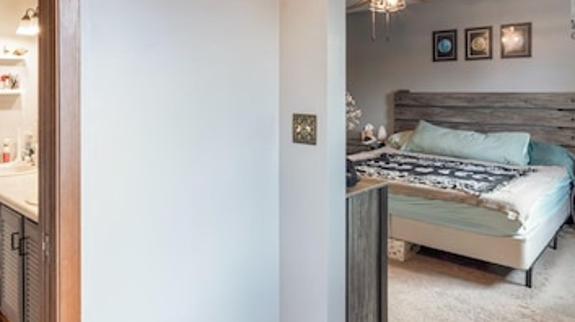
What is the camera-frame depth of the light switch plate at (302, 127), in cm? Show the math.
Edges: (304, 113), (304, 145)
Real span parallel to the image plane ~ 11.8 cm
Span in pixels = 145 - 113 = 32 px
Focal length ~ 440 px
Depth = focal length * real span / span in pixels = 440 * 11.8 / 32 = 162.2 cm
